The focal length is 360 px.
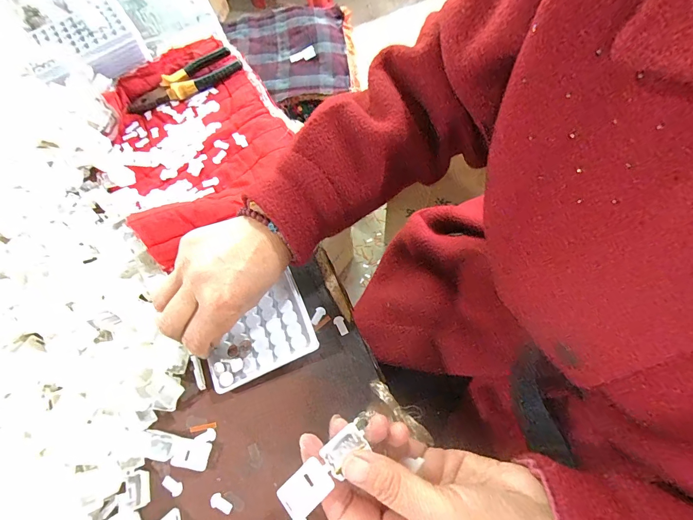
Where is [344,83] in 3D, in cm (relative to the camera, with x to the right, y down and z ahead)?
(-0.4, -38.1, 77.1)

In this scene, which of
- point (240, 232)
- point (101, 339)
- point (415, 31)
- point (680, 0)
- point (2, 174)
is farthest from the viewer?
point (415, 31)

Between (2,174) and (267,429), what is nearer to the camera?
(267,429)

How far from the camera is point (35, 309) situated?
0.327m

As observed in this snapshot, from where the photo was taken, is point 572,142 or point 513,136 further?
point 513,136

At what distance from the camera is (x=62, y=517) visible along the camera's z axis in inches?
10.08

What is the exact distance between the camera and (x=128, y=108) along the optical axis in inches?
17.85

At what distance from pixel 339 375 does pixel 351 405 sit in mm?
27

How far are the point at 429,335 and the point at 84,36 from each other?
52.9cm

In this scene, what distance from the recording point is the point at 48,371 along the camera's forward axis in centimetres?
30.6

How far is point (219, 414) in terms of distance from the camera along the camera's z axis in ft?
0.996

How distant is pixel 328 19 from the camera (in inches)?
33.27

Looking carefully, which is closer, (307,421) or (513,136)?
(513,136)

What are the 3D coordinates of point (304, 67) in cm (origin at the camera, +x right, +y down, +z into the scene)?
(-9.3, -42.8, 79.6)

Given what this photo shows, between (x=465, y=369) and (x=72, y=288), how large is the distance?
0.386 metres

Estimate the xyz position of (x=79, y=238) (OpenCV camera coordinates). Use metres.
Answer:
(-0.274, -0.022, 0.366)

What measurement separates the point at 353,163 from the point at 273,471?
0.250 m

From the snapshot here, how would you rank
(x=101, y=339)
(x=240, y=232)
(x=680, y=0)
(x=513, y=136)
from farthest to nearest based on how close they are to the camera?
(x=101, y=339) → (x=240, y=232) → (x=513, y=136) → (x=680, y=0)

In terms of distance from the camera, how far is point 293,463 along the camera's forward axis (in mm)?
282

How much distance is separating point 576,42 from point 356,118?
148mm

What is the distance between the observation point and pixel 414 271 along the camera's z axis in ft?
1.444

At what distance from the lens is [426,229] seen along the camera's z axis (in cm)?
45.8

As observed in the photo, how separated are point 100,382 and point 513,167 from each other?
1.206 feet
